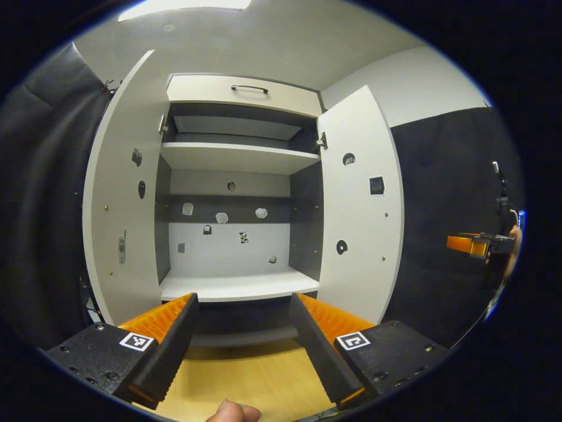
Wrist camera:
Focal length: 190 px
Give me the range from the camera to the spot at (149,181). (in inches) Answer in a sentence.
It's 12.5 inches away.
Is the spot at (143,187) less than 7 inches away from where the picture was taken? Reply YES or NO.
NO
Is the spot at (324,341) farther from the camera than the spot at (122,200), or is it the other way around? Answer in a sentence.
I'd go with the spot at (122,200).
